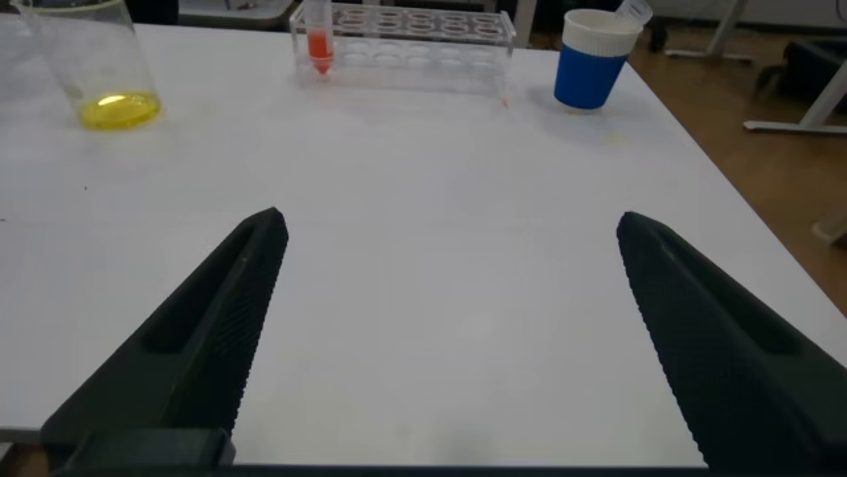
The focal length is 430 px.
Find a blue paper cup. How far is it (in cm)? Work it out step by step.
Pixel: (601, 33)
Opposite edges: (559, 55), (622, 64)
Size in pixels = √((622 − 559)² + (64 − 55)²) = 64 px
True size ≈ 6.5 cm
Distance from the camera = focal length × true size / size in pixels = 430 × 6.5 / 64 = 43.7 cm
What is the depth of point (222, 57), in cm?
54.8
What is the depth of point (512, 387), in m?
0.247
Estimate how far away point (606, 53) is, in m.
0.432
